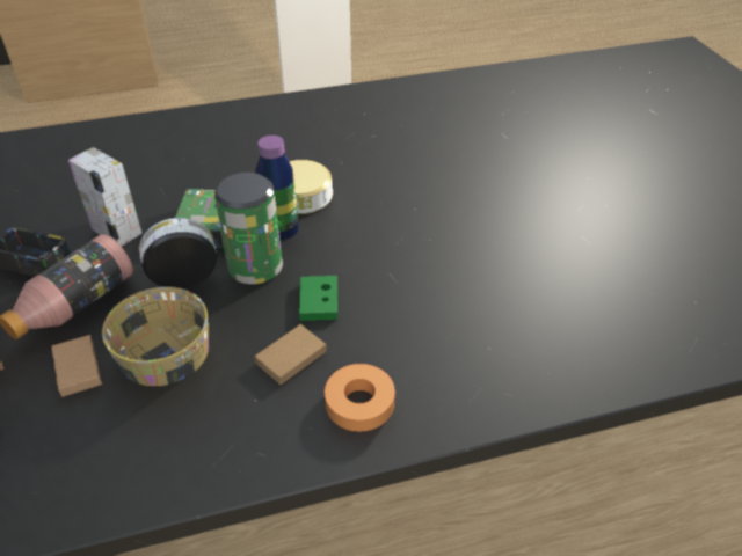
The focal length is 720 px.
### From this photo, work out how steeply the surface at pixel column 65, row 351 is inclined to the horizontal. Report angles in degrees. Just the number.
0

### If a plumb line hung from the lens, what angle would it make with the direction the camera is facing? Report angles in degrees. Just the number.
47

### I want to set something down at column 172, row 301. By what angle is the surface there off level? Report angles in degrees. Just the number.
83

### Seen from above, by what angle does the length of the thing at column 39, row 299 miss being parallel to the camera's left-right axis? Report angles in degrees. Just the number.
54

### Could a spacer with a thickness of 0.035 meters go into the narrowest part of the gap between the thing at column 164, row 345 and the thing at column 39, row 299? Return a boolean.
True

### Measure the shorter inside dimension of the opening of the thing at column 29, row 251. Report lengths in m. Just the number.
0.038

